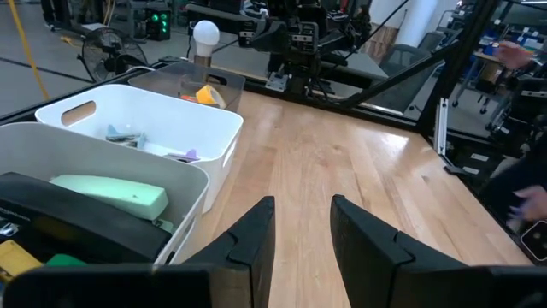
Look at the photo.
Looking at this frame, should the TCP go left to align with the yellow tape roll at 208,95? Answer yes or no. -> Yes
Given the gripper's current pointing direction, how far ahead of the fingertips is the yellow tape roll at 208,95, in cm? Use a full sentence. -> Depth-wise, along the approach, the yellow tape roll at 208,95 lies in front of the fingers by 41.3 centimetres.
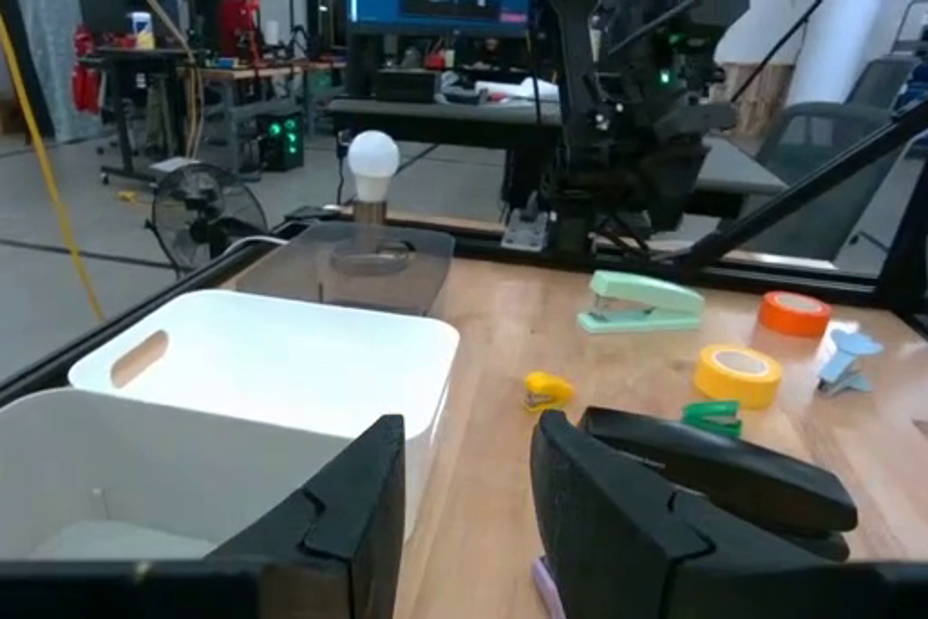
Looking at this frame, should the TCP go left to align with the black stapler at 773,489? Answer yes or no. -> No
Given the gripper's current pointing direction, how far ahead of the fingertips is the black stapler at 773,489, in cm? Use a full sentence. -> Depth-wise, along the approach, the black stapler at 773,489 lies in front of the fingers by 16.5 centimetres.
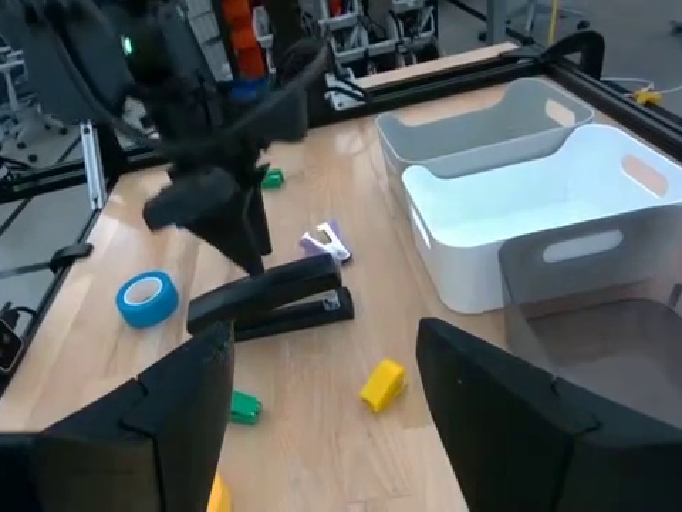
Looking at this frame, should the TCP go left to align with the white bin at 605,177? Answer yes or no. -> No
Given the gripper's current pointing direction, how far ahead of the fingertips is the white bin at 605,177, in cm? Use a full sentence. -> Depth-wise, along the approach, the white bin at 605,177 lies in front of the fingers by 32.8 centimetres.
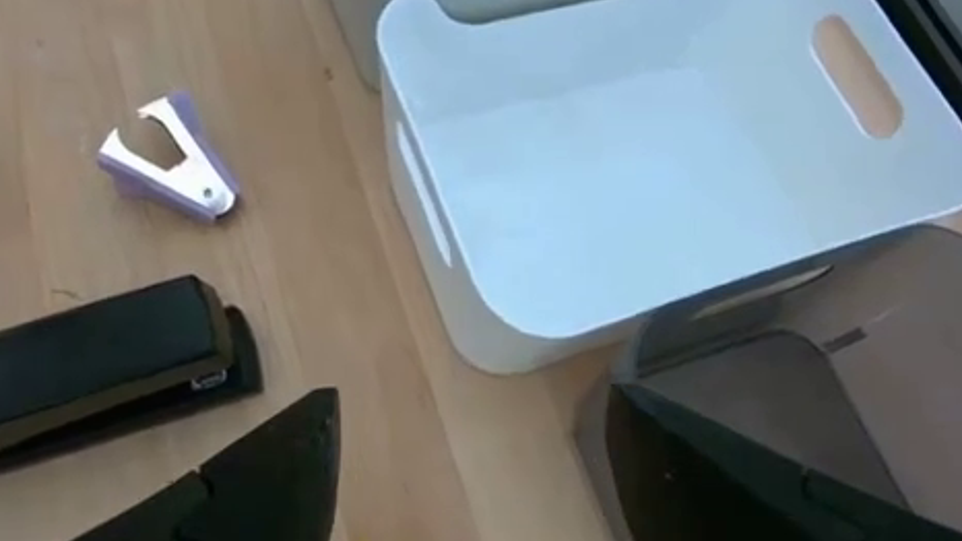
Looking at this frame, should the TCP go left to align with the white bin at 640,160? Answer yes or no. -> No
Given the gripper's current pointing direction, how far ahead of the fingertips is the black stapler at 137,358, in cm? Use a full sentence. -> Depth-wise, along the approach, the black stapler at 137,358 lies in front of the fingers by 9.4 centimetres.
